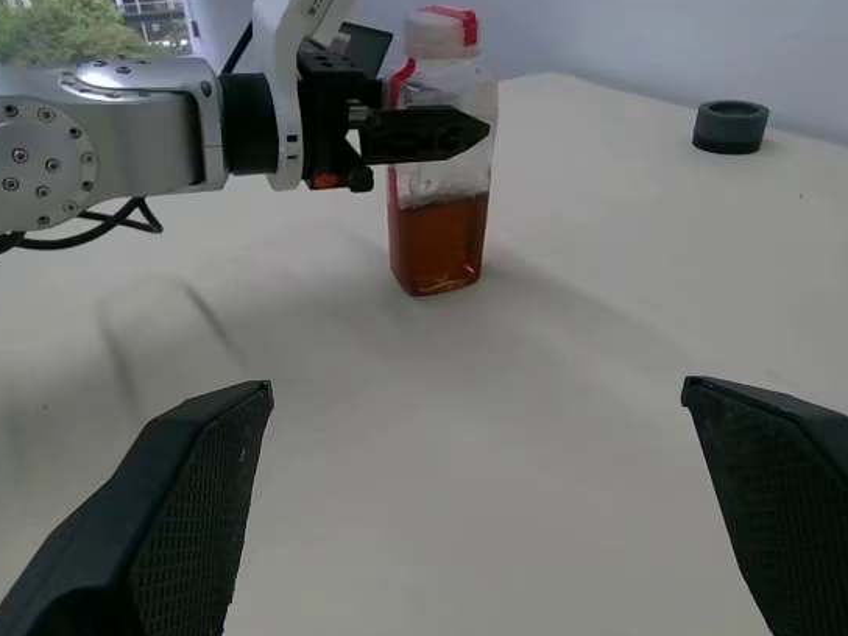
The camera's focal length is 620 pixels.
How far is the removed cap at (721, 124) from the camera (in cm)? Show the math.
Physical size ≈ 6.0 cm
Edge pixels: (698, 120), (762, 133)
Size in pixels = √((762 - 698)² + (133 - 120)²) = 65 px
Distance from the camera = focal length × physical size / size in pixels = 620 × 6.0 / 65 = 57.2 cm
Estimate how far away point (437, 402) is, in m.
0.307
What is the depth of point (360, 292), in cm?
40.2
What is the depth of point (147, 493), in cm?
6.5
